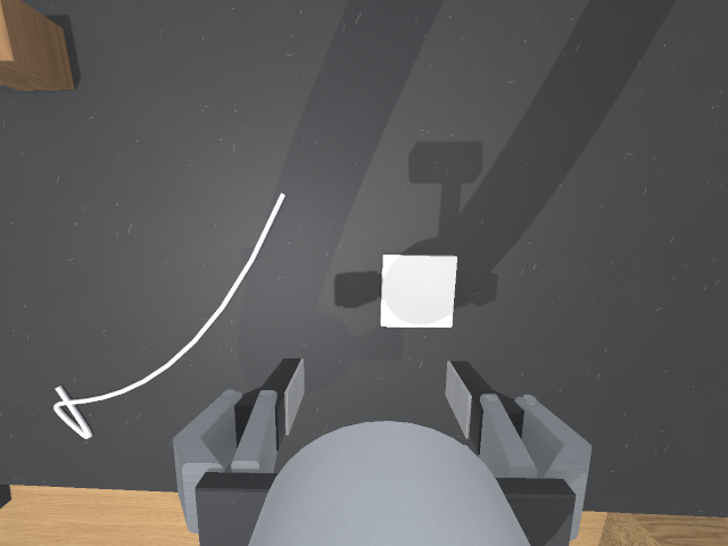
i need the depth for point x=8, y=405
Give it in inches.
11
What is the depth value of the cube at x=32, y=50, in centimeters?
20
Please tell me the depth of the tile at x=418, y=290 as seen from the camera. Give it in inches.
10
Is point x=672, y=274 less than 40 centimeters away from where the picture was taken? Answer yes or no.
yes
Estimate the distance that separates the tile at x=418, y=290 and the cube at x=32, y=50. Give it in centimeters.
33
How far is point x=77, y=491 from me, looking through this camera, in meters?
1.08
